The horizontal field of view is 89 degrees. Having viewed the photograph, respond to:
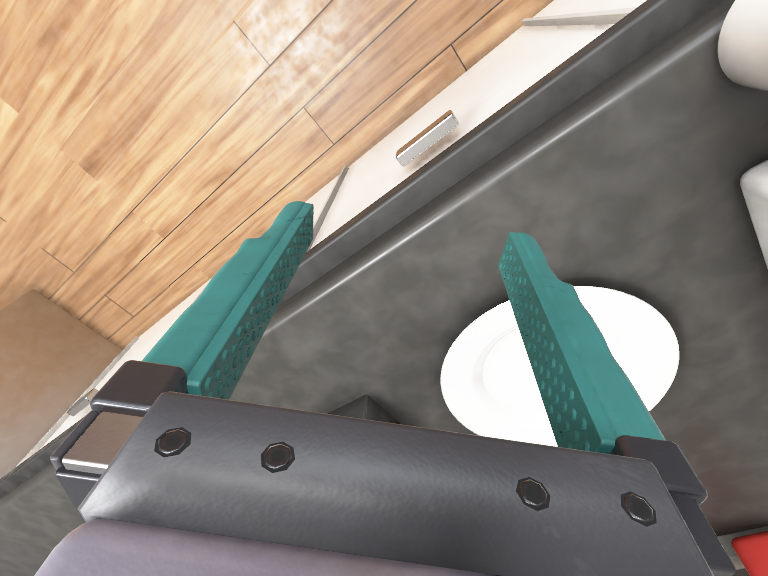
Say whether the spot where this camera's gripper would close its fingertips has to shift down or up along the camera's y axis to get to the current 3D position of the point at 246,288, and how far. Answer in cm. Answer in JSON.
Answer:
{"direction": "down", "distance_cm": 2.3}

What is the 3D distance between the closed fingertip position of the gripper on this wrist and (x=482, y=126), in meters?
0.287

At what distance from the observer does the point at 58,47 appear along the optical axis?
1.158m

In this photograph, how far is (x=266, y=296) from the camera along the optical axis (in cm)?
11.5

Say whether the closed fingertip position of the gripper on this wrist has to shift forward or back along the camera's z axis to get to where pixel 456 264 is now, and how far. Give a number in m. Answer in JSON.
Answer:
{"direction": "forward", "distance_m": 0.267}

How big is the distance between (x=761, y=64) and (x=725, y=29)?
1.87 inches

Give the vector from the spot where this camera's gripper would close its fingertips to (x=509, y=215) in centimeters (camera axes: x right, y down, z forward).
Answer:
(11.7, -5.1, 23.1)

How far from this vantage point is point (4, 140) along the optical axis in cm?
132.5

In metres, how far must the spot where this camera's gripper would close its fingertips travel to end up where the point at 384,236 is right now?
0.286

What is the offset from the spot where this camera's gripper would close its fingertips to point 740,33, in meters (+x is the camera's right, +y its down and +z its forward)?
(0.246, -0.161, 0.115)

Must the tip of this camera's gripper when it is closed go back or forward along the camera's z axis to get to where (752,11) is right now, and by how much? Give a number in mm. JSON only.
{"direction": "forward", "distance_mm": 105}

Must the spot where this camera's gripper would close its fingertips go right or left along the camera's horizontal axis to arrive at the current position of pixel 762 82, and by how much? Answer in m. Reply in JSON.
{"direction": "right", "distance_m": 0.263}

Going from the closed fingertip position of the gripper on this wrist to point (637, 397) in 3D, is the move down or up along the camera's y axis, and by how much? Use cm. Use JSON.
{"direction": "down", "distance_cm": 4.7}

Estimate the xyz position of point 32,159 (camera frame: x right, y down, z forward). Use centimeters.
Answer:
(-121.7, -44.5, 135.5)

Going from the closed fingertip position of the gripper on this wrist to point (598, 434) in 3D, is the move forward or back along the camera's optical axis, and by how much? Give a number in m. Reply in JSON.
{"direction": "back", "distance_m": 0.086}

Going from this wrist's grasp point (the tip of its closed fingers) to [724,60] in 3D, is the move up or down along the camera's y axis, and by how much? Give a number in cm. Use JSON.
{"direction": "up", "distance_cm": 15.5}

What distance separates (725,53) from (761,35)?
0.038m

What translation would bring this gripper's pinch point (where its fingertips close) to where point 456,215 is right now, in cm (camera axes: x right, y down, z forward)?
(6.4, -5.2, 23.5)

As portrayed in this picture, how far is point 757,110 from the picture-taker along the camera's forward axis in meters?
0.332

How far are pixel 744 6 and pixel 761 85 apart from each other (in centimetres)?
5.7
